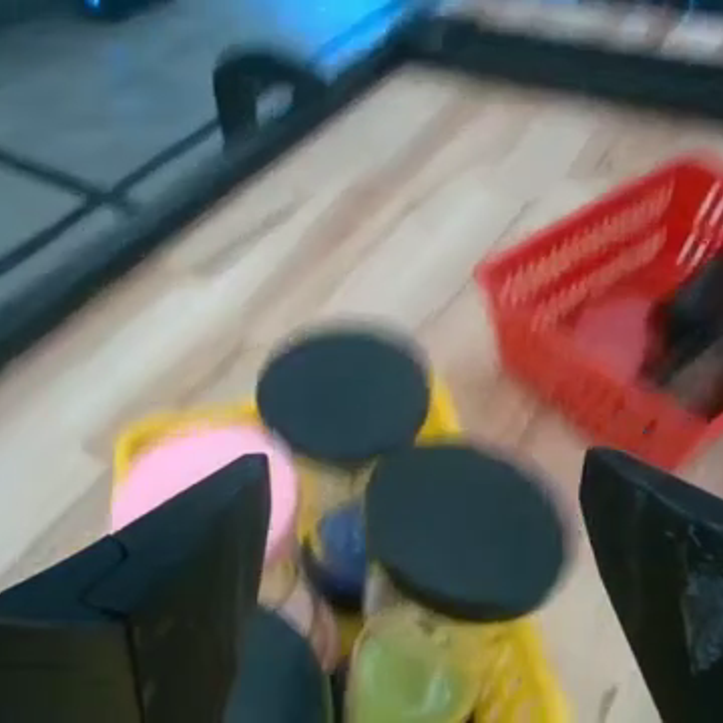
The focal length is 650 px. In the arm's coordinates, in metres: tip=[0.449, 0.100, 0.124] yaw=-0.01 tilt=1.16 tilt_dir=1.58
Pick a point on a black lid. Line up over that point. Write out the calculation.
Black lid: pixel (464, 535)
Spot straight below the gripper: (433, 568)
Offset right in the picture: about 0.007 m
Offset up in the picture: about 0.007 m
Picture right, in the arm's axes = (cos(yaw), sin(yaw)) = (cos(-0.01), sin(-0.01)) = (1.000, -0.010)
Picture up, in the arm's axes = (-sin(yaw), cos(yaw)) = (0.010, 1.000)
Move = offset right * picture right + offset up * picture up = 0.007 * (1.000, -0.010) + 0.007 * (0.010, 1.000) = (0.007, 0.007) m
Target = tip + move = (0.449, 0.100) + (0.007, 0.007) = (0.456, 0.107) m
Distance to move = sqrt(0.007^2 + 0.007^2) = 0.010 m
Lined up already (within 0.02 m)? 0.010 < 0.02, so yes
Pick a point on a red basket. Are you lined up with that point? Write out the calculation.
Red basket: pixel (625, 248)
Spot straight below the gripper: (433, 568)
Offset right in the picture: about 0.112 m
Offset up in the picture: about 0.213 m
Picture right, in the arm's axes = (cos(yaw), sin(yaw)) = (cos(-0.01), sin(-0.01)) = (1.000, -0.010)
Picture up, in the arm's axes = (-sin(yaw), cos(yaw)) = (0.010, 1.000)
Move = offset right * picture right + offset up * picture up = 0.112 * (1.000, -0.010) + 0.213 * (0.010, 1.000) = (0.114, 0.212) m
Target = tip + move = (0.449, 0.100) + (0.114, 0.212) = (0.563, 0.312) m
Distance to move = sqrt(0.114^2 + 0.212^2) = 0.241 m
Lined up (within 0.02 m)? 0.241 >= 0.02, so no
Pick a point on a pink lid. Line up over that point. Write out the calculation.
Pink lid: pixel (197, 450)
Spot straight below the gripper: (433, 568)
Offset right in the picture: about -0.054 m
Offset up in the picture: about 0.033 m
Picture right, in the arm's axes = (cos(yaw), sin(yaw)) = (cos(-0.01), sin(-0.01)) = (1.000, -0.010)
Picture up, in the arm's axes = (-sin(yaw), cos(yaw)) = (0.010, 1.000)
Move = offset right * picture right + offset up * picture up = -0.054 * (1.000, -0.010) + 0.033 * (0.010, 1.000) = (-0.054, 0.034) m
Target = tip + move = (0.449, 0.100) + (-0.054, 0.034) = (0.395, 0.134) m
Distance to move = sqrt((-0.054)^2 + 0.034^2) = 0.064 m
Lined up already (within 0.02 m)? 0.064 >= 0.02, so no
